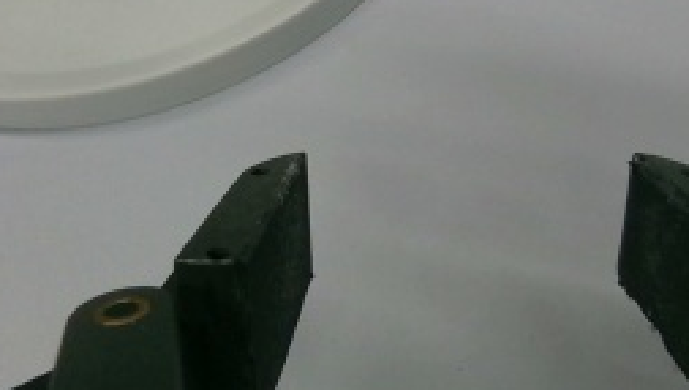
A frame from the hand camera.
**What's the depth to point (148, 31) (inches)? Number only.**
6.8

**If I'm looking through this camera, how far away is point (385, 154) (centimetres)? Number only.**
14.8

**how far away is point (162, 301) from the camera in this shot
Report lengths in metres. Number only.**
0.069

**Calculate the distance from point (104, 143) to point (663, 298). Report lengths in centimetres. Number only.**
14.0

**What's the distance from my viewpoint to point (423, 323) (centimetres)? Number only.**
12.4

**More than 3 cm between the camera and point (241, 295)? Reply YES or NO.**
YES

